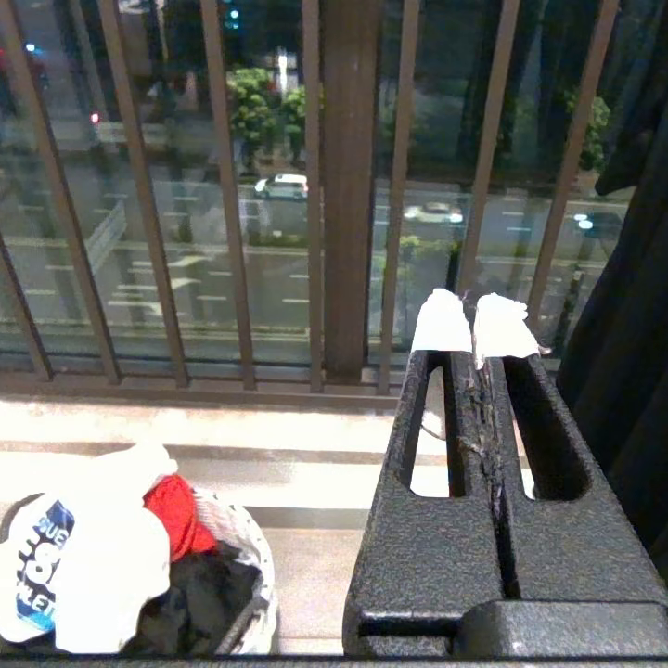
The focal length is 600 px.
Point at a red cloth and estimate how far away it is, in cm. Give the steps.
Pixel: (170, 502)
Edges: (160, 482), (194, 552)
Apparent size = √((194 − 160)² + (552 − 482)²) = 78 px
Physical size ≈ 11.0 cm
Depth = focal length × physical size ÷ apparent size = 600 × 11.0 ÷ 78 = 84.6 cm
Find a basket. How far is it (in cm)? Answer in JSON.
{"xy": [227, 520], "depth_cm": 83.9}
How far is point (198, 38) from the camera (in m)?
0.804
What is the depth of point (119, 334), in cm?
114.7
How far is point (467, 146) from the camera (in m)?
0.903
